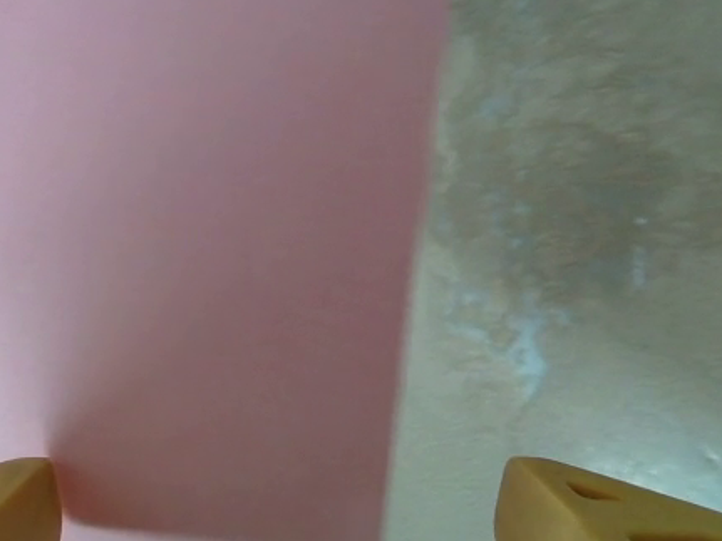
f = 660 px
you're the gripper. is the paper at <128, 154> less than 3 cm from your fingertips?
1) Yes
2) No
2
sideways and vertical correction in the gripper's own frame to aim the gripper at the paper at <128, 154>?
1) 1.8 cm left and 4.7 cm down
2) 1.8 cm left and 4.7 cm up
2
